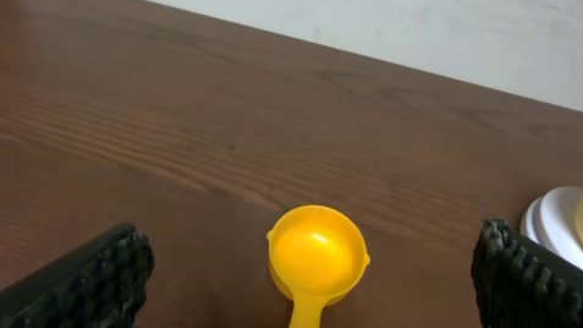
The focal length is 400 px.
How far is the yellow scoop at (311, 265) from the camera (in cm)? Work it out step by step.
True size: about 6.4 cm
Edges: (274, 279), (364, 247)
Size in pixels = sqrt((364 - 274)^2 + (279 - 247)^2) = 96 px
Depth = focal length * true size / size in pixels = 400 * 6.4 / 96 = 26.7 cm
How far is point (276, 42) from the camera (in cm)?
57.3
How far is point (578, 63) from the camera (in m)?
0.58
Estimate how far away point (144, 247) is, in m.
0.10
